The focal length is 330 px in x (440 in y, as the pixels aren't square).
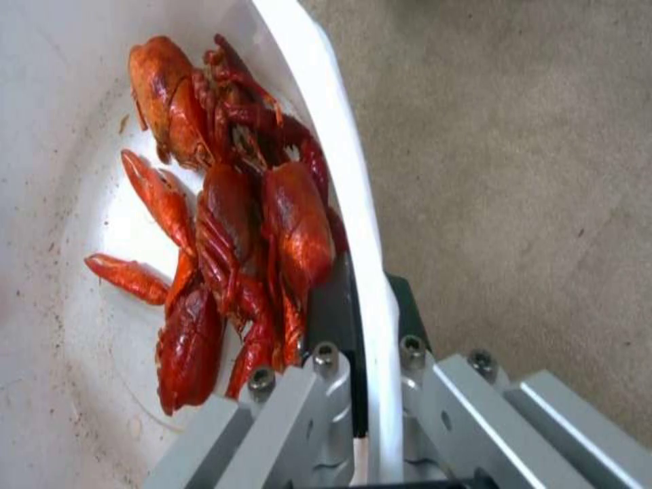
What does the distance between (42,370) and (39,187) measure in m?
0.08

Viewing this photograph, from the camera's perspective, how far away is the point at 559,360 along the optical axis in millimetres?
663

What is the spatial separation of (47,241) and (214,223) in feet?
0.40

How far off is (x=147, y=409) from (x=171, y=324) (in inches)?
2.41

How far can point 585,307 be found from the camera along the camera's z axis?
2.077ft

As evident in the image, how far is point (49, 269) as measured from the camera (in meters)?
0.19

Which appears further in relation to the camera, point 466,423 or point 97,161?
point 97,161

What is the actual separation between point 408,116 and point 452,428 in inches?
28.07

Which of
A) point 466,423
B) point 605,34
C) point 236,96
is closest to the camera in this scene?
point 466,423

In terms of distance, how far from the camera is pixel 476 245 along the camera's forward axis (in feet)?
2.28

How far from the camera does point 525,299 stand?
67.0 cm

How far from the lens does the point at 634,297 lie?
60.3 cm

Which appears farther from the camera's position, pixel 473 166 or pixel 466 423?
pixel 473 166

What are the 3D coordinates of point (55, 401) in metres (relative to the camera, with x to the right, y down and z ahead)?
(-0.157, 0.066, 0.189)

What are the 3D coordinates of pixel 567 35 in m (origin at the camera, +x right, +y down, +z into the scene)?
(0.422, -0.283, 0.583)

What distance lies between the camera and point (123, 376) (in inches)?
7.81

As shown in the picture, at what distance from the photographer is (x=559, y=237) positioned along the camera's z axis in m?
0.63

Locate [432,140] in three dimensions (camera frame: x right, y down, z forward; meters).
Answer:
(0.225, -0.173, 0.711)

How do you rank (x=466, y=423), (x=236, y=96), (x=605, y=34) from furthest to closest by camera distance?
(x=605, y=34) → (x=236, y=96) → (x=466, y=423)

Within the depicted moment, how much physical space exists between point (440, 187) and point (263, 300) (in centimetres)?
63.9

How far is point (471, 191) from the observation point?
687mm

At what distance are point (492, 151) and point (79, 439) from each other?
2.305ft
